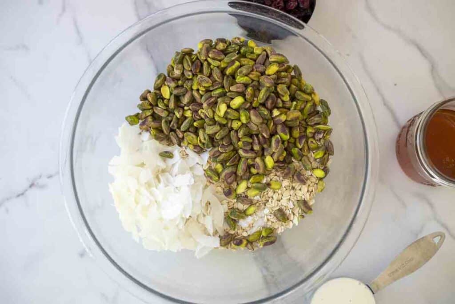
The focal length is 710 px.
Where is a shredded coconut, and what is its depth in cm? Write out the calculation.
Pixel: (164, 195)
Endpoints: (116, 137), (210, 249)
Apparent size = sqrt((210 - 116)^2 + (249 - 137)^2) = 146 px
Real size ≈ 14.0 cm
Distance from the camera = focal length * real size / apparent size = 710 * 14.0 / 146 = 68.1 cm
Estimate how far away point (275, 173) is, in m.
0.69
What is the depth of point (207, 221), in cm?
67.9
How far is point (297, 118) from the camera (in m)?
0.67
